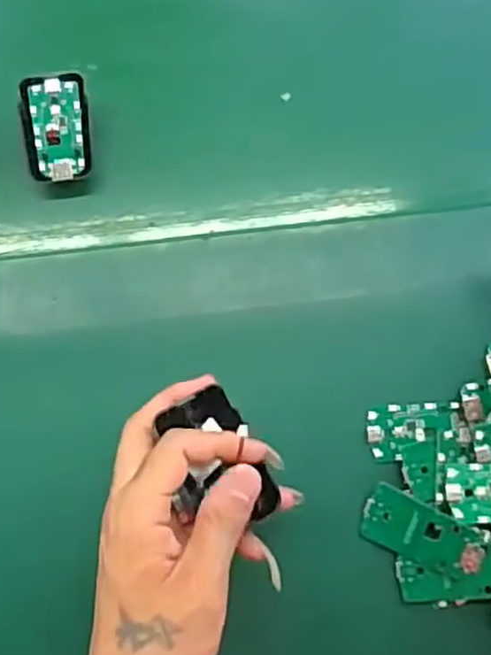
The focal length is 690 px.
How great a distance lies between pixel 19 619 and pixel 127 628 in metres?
0.124

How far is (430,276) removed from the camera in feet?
1.466

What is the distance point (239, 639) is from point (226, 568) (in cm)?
11.5

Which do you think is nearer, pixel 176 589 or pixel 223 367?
pixel 176 589

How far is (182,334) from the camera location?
42.7 centimetres

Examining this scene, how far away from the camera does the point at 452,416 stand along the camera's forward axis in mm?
425

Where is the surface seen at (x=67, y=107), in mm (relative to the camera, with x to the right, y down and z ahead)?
(-116, -143, 424)

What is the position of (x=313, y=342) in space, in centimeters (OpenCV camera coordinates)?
(4.1, 0.8, 43.4)

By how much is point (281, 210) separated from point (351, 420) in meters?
0.141

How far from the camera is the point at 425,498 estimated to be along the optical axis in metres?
0.413

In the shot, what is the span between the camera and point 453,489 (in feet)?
1.351

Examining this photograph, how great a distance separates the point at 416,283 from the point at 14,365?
256mm

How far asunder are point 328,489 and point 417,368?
0.091 meters

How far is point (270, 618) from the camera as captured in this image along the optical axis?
16.23 inches

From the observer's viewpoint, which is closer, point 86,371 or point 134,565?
point 134,565

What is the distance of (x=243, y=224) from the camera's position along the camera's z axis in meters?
0.444

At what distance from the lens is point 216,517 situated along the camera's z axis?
320 millimetres

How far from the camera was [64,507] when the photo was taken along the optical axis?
1.348 ft

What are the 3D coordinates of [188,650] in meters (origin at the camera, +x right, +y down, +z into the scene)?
(-0.025, 0.133, 0.303)

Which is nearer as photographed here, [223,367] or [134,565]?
[134,565]

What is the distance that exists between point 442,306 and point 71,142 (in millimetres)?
258
